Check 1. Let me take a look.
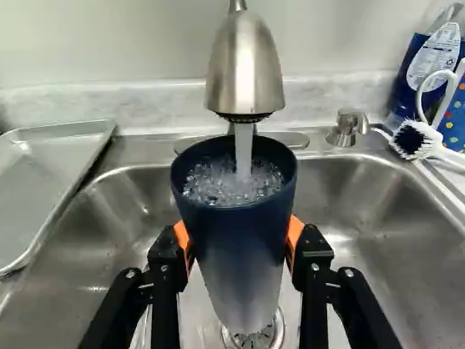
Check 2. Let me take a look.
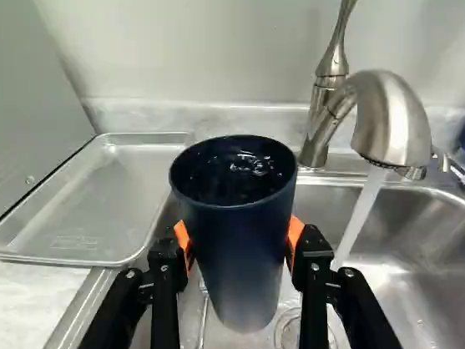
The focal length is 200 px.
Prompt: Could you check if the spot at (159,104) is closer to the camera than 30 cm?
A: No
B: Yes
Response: A

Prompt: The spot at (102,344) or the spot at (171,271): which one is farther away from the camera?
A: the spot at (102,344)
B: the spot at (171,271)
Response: B

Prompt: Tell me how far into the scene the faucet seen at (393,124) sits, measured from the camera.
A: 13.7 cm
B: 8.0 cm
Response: A

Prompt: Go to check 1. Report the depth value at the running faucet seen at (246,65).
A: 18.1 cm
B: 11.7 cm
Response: B

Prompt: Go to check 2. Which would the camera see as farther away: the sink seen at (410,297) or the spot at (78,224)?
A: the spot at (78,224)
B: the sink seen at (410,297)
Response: B

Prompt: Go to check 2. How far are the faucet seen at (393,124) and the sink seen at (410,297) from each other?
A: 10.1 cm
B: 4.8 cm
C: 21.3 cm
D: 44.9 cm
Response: D

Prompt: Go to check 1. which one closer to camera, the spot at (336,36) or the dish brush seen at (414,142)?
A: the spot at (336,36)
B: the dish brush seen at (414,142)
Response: B

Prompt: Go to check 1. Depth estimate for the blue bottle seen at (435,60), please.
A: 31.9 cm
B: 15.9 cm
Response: A

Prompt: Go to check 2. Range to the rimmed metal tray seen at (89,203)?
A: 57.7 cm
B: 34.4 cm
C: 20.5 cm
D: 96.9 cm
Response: B

